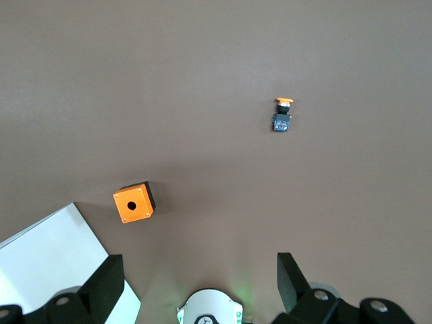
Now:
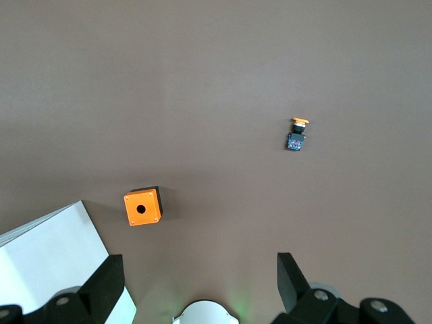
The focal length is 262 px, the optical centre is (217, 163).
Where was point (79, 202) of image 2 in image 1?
[71, 204]
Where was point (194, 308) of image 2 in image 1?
[197, 298]
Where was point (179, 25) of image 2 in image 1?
[149, 13]
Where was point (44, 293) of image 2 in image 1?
[39, 298]
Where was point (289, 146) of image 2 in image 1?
[276, 128]
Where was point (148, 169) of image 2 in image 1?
[136, 164]
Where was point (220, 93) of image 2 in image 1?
[199, 80]
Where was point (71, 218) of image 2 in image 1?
[63, 221]
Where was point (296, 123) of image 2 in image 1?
[280, 103]
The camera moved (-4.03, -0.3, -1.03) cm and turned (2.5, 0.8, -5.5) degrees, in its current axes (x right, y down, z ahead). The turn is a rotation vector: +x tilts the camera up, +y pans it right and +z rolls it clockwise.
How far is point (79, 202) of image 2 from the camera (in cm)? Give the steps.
In image 1: (71, 204)
Lens distortion: small
Without the rotation = (71, 204) rotated by (-2.5, -0.8, 5.5) degrees = (61, 202)
Shift in x = 61 - 79 = -18 px
Pixels from centre = 61 - 217 = -156 px
Depth = (focal length * move right - pixels from centre * move ahead) / shift = (262 * (-4.03) - (-156) * (-1.03)) / (-18) = (-1055.86 - 160.68) / (-18) = -1216.54 / (-18) = 67.6 cm
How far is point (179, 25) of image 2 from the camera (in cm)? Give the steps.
In image 1: (149, 13)
Lens distortion: small
Without the rotation = (149, 13) rotated by (-2.5, -0.8, 5.5) degrees = (161, 22)
Shift in x = 161 - 179 = -18 px
Pixels from centre = 161 - 217 = -56 px
Depth = (focal length * move right - pixels from centre * move ahead) / shift = (262 * (-4.03) - (-56) * (-1.03)) / (-18) = (-1055.86 - 57.68) / (-18) = -1113.54 / (-18) = 61.9 cm
